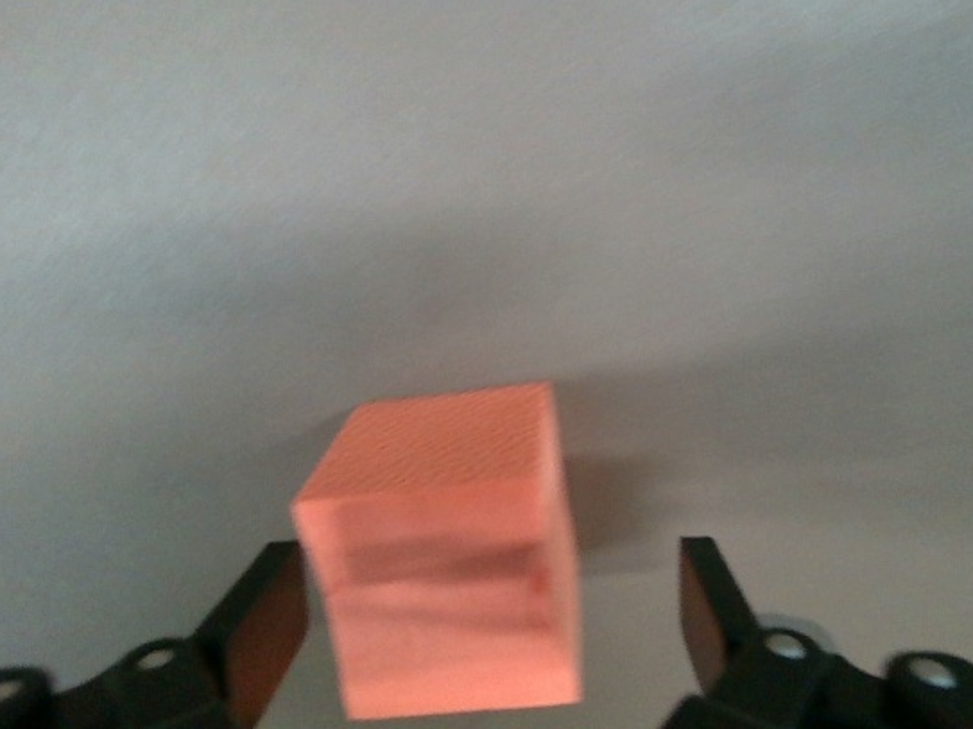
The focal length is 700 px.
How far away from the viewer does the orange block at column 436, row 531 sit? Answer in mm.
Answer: Approx. 153 mm
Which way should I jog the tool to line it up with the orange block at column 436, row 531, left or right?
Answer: Left
